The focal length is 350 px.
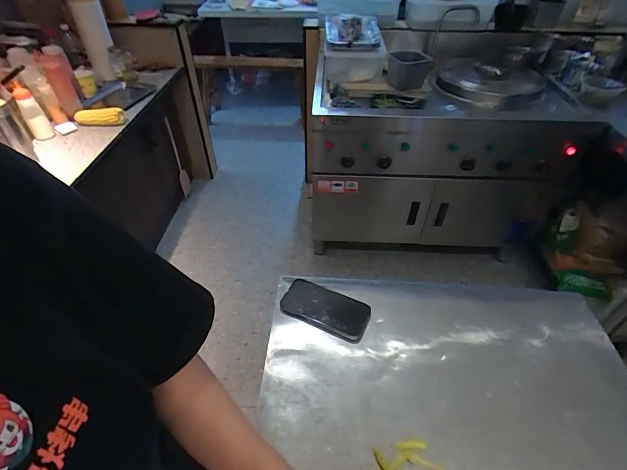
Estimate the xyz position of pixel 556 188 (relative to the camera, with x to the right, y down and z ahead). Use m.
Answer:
(0.893, -0.170, 1.298)

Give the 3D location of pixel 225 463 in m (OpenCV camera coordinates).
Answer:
(-0.080, 0.207, 0.319)

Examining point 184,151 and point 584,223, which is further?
point 184,151

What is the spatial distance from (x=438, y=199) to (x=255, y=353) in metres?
0.945

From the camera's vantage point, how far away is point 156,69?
1951 mm

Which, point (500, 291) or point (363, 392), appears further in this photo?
point (500, 291)

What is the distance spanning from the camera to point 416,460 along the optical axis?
47.6cm

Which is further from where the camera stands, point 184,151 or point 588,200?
point 184,151

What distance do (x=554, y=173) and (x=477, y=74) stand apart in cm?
47.6

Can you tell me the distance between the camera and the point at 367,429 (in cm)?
49.8

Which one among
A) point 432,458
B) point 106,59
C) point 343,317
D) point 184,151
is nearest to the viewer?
point 432,458

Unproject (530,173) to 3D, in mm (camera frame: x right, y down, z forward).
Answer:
(781, -222, 1268)

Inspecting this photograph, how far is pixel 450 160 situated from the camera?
4.064 feet

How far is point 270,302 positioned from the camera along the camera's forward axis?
5.131 ft

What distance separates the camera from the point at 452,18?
1345 mm

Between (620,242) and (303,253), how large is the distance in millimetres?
1264

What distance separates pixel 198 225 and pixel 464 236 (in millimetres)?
1365

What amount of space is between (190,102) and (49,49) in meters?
0.734

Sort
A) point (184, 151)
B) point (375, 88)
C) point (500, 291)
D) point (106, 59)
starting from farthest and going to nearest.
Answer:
point (184, 151), point (106, 59), point (375, 88), point (500, 291)

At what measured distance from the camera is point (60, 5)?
166.1 cm

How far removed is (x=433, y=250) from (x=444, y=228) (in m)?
0.211

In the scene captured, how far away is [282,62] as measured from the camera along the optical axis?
7.997 ft

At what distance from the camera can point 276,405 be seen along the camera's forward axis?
1.716 ft
